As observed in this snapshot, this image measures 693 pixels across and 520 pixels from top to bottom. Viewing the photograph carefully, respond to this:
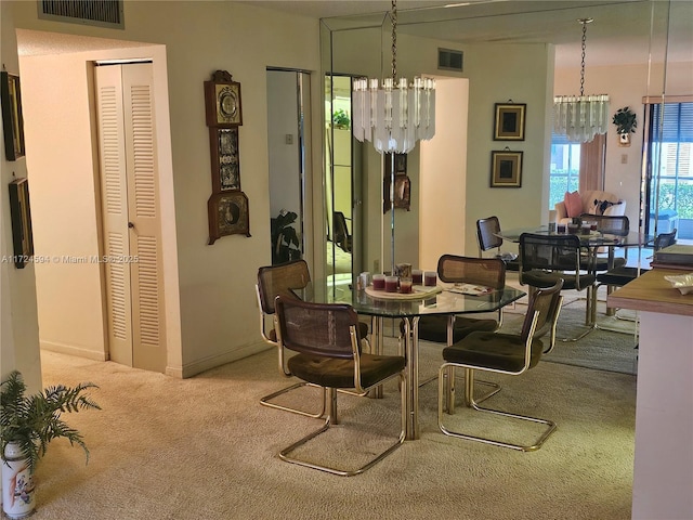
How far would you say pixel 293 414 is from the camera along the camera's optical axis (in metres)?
4.17

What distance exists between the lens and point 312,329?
3.38 meters

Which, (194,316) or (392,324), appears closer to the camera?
(194,316)

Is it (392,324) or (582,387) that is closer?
(582,387)

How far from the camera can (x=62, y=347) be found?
17.8ft

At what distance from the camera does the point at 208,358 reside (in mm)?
4988

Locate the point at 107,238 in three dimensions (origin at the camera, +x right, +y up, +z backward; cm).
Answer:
(-161, 14, -508)

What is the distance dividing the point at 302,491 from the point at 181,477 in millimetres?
583

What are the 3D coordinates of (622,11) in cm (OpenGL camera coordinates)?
(167, 151, -457)

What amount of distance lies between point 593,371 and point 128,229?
10.4 ft

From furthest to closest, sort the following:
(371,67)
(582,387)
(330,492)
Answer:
(371,67) → (582,387) → (330,492)

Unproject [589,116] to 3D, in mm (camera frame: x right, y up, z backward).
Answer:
(1537, 907, -4766)

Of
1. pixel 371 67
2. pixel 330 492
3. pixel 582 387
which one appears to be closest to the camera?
pixel 330 492

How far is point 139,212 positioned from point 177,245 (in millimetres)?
394

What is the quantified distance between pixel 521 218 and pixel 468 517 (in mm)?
2543

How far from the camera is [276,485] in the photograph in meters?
3.34

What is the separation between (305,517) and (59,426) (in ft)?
3.68

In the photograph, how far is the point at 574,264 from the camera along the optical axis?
4848mm

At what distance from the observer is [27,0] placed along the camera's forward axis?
147 inches

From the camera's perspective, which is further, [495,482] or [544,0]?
[544,0]

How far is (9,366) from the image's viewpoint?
10.5 ft

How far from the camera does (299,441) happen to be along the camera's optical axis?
3.79 m

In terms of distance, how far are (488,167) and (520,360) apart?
2.00m
